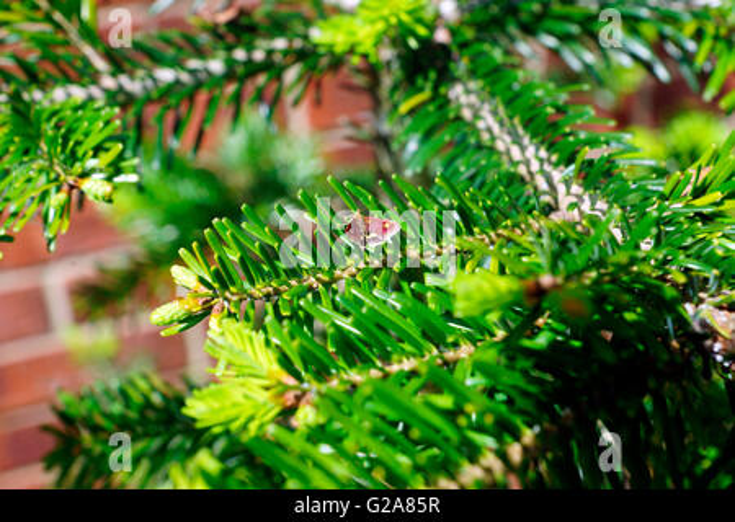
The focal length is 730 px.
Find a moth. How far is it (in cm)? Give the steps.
Location: (368, 229)
Edge pixels: (342, 227), (399, 230)
Span in pixels = √((399 - 342)² + (230 - 227)²) = 57 px
Real span ≈ 1.5 cm
Distance from the camera = focal length × real span / span in pixels = 730 × 1.5 / 57 = 19.2 cm
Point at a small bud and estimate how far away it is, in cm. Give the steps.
Location: (175, 312)
Edge pixels: (151, 320), (201, 304)
Span in pixels = √((201 - 151)² + (320 - 304)²) = 52 px
Real span ≈ 1.3 cm
Distance from the camera = focal length × real span / span in pixels = 730 × 1.3 / 52 = 18.2 cm
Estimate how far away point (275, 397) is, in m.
0.165
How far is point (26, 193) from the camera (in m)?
0.215
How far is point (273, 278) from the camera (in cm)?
20.0
